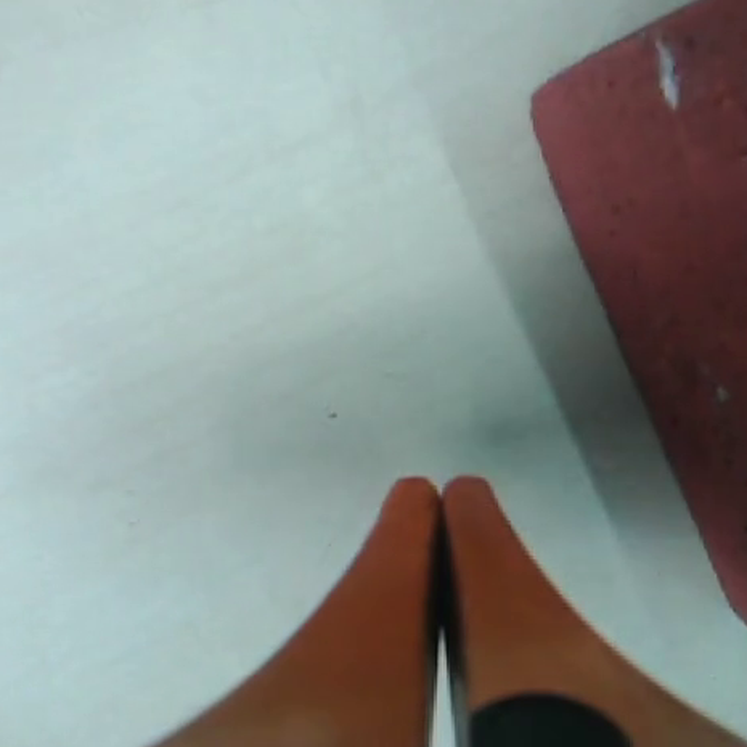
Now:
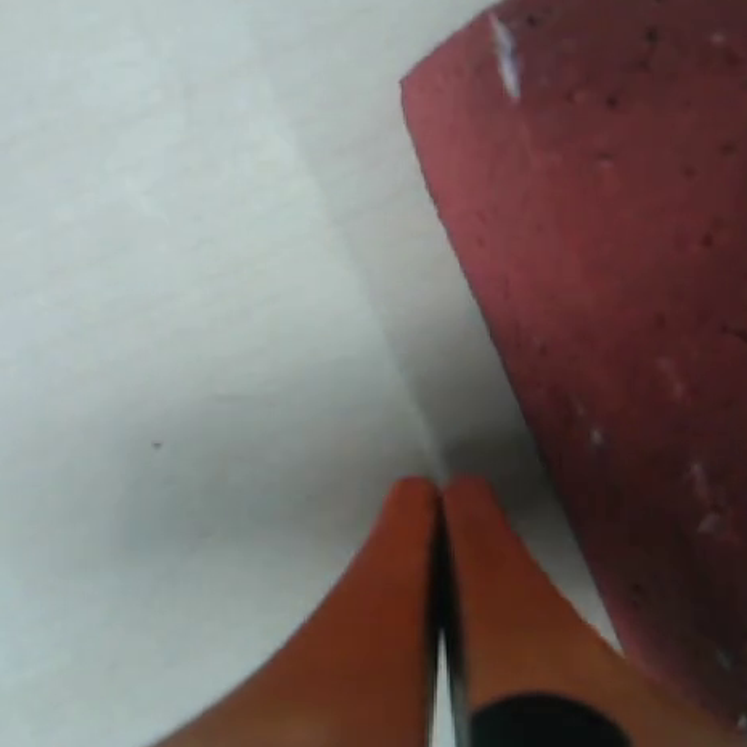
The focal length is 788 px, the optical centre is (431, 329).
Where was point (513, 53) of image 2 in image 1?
[673, 69]
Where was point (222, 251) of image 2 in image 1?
[381, 242]
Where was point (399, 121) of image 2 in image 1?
[528, 128]
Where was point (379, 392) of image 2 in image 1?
[509, 364]
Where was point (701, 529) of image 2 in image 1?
out of view
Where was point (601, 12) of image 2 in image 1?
[744, 36]
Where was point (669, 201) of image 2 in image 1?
out of view
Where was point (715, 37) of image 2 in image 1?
out of view
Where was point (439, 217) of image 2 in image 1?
[561, 211]
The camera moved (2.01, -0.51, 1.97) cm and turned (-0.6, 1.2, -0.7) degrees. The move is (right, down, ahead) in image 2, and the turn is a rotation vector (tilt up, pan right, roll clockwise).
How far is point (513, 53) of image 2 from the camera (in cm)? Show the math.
In image 1: (673, 69)
Lens distortion: small
Corrected for the turn = (673, 69) rotated by (0.6, -1.2, 0.7) degrees = (659, 64)
Disparity in x = 659 - 513 = 146 px
Pixels from centre = 659 - 431 = 228 px
Depth = (focal length * move right - pixels from centre * move ahead) / disparity = (788 * 2.01 - 228 * 1.97) / 146 = (1583.88 - 449.16) / 146 = 1134.72 / 146 = 7.8 cm
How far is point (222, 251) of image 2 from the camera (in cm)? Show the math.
In image 1: (381, 242)
Lens distortion: small
Corrected for the turn = (381, 242) rotated by (0.6, -1.2, 0.7) degrees = (365, 233)
Disparity in x = 365 - 222 = 143 px
Pixels from centre = 365 - 431 = -66 px
Depth = (focal length * move right - pixels from centre * move ahead) / disparity = (788 * 2.01 - (-66) * 1.97) / 143 = (1583.88 - (-130.02)) / 143 = 1713.9 / 143 = 12.0 cm
